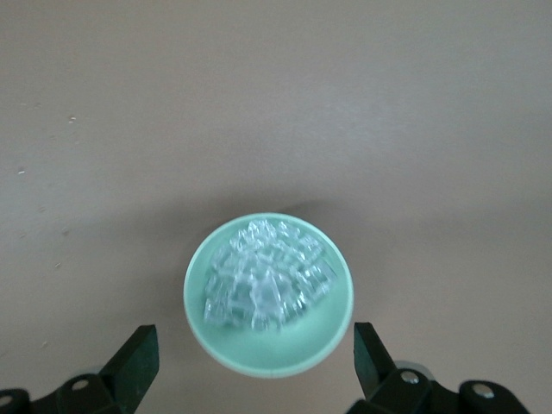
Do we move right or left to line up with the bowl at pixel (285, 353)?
Easy: right.
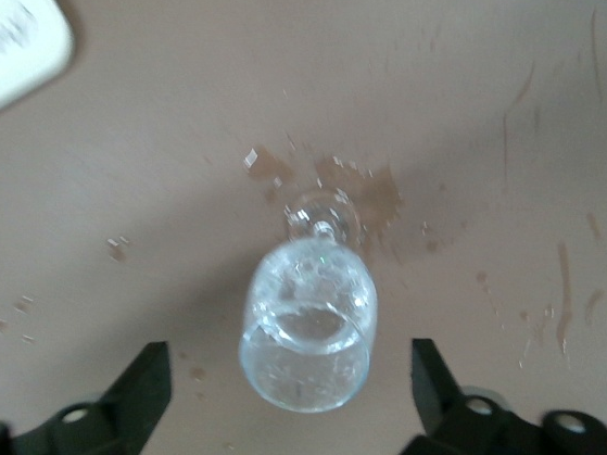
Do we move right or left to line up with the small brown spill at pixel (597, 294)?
Easy: right.
